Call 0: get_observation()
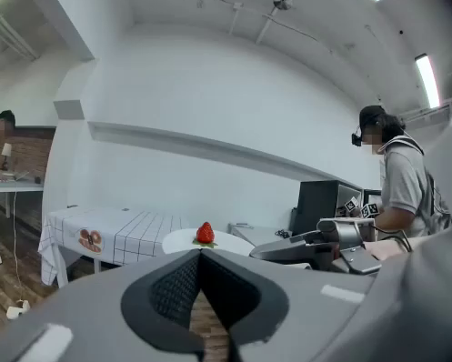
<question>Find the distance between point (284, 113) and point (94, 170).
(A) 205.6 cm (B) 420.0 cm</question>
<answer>(A) 205.6 cm</answer>
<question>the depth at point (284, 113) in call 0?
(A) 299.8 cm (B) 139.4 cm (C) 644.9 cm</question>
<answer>(B) 139.4 cm</answer>
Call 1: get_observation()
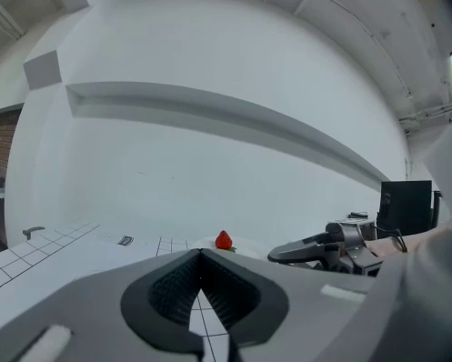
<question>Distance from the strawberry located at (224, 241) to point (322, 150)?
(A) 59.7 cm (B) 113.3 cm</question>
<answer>(B) 113.3 cm</answer>
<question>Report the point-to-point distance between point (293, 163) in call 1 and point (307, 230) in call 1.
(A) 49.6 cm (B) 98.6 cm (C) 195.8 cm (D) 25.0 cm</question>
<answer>(A) 49.6 cm</answer>
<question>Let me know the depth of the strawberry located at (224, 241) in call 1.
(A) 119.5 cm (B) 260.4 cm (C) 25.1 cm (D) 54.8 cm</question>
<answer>(C) 25.1 cm</answer>
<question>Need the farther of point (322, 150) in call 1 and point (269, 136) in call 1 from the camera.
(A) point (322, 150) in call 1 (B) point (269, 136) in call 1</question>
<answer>(A) point (322, 150) in call 1</answer>
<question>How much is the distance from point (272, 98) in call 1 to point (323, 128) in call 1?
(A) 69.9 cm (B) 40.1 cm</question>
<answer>(B) 40.1 cm</answer>
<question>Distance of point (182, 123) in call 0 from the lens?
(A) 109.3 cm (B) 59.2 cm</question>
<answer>(A) 109.3 cm</answer>
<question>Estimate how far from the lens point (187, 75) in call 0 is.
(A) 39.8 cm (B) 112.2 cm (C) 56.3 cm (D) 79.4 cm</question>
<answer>(B) 112.2 cm</answer>
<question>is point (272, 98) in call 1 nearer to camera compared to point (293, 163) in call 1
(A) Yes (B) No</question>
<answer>(A) Yes</answer>
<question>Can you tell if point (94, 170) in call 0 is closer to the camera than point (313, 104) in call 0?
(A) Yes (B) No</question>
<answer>(A) Yes</answer>
